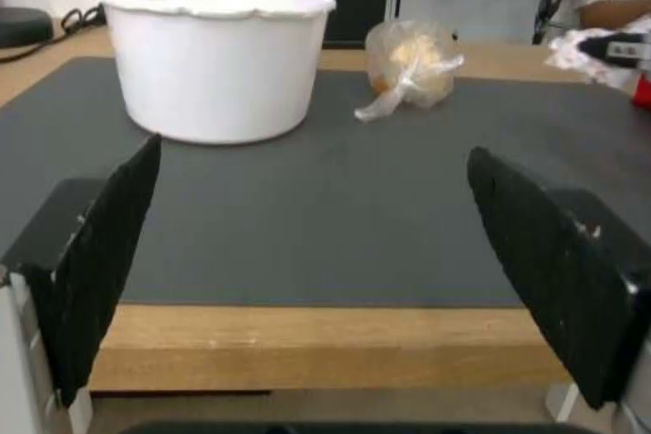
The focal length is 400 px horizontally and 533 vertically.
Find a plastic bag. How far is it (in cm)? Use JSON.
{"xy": [413, 66], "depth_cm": 44.0}
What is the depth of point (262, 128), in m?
0.349
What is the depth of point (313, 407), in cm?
109.2
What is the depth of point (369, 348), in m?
0.202
